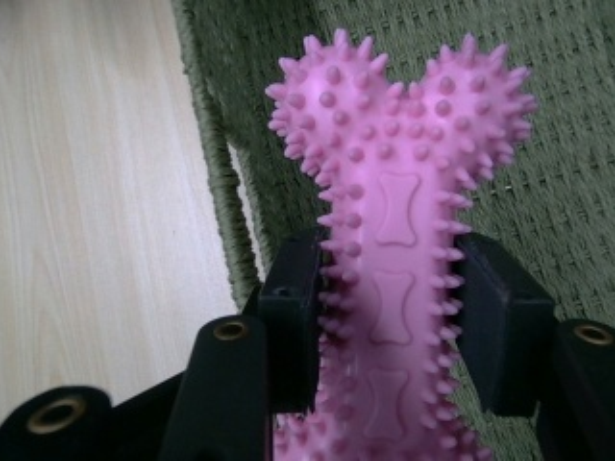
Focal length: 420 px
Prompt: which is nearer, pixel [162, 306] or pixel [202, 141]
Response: pixel [202, 141]

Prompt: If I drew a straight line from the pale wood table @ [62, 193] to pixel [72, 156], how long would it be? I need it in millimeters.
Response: 27 millimetres

